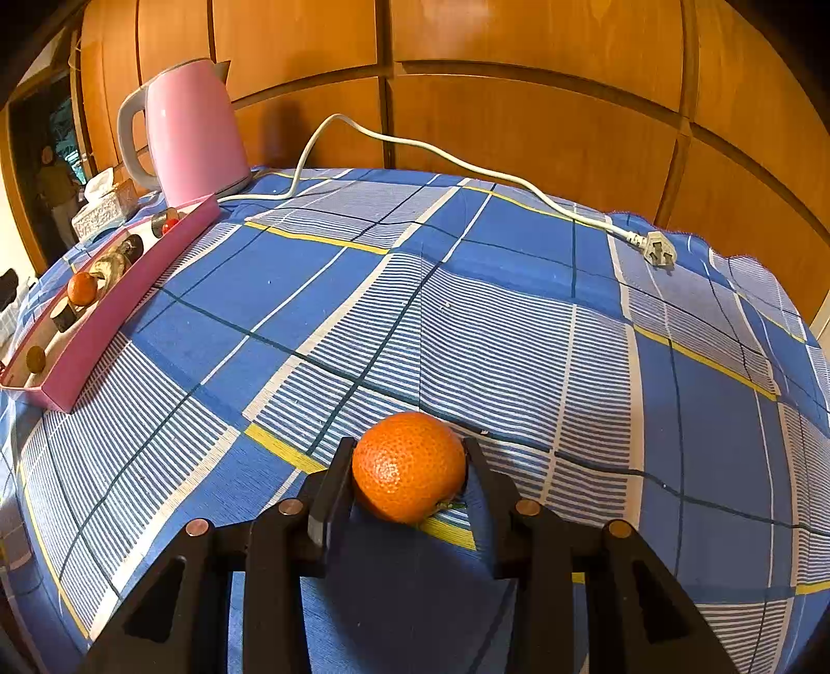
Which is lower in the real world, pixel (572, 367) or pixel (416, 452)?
Pixel (572, 367)
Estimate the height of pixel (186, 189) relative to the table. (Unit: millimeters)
Approx. 40mm
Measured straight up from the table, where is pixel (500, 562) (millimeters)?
Approx. 40mm
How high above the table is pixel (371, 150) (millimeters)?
Approx. 23mm
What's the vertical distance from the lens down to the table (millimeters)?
Approx. 117mm
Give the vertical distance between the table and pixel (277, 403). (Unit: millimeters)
Approx. 0mm
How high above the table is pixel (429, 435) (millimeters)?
Approx. 29mm
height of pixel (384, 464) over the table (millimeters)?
Approx. 27mm
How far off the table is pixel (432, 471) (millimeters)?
Approx. 28mm
